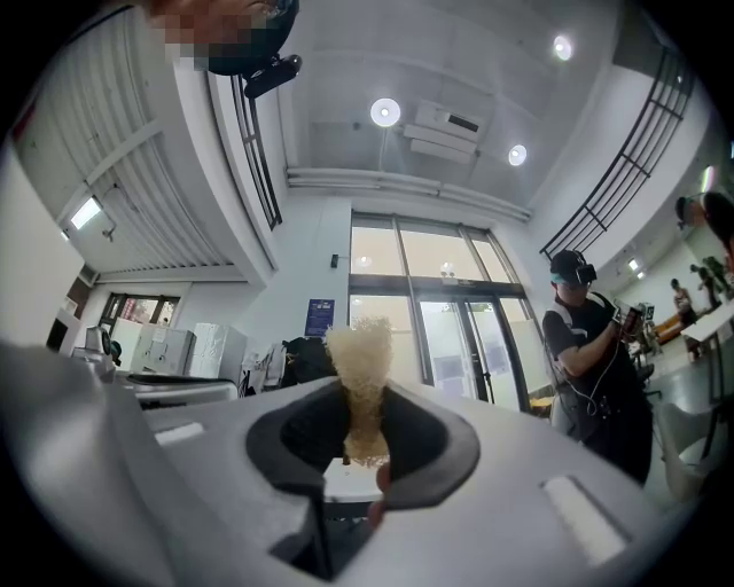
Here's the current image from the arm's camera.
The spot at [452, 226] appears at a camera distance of 3.8 meters.
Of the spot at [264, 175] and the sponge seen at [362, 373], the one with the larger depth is the spot at [264, 175].
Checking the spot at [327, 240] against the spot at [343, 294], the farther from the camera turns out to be the spot at [327, 240].
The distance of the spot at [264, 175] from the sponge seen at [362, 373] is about 2.9 meters.
